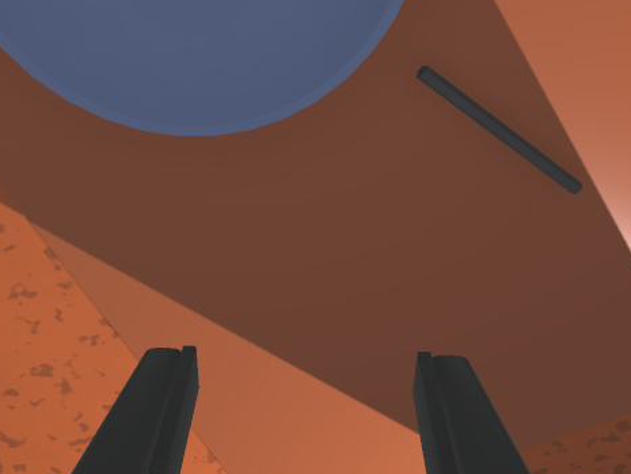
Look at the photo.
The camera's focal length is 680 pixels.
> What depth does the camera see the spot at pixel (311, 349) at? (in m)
0.271 meters
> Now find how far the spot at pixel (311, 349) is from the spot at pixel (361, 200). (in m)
0.070 meters
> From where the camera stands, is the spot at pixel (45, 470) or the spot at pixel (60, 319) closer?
the spot at pixel (60, 319)
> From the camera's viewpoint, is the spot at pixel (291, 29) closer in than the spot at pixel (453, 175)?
yes
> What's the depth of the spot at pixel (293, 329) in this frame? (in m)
0.264 meters
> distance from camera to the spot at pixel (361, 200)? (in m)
0.235 meters
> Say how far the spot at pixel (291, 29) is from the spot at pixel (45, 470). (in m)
0.220 meters
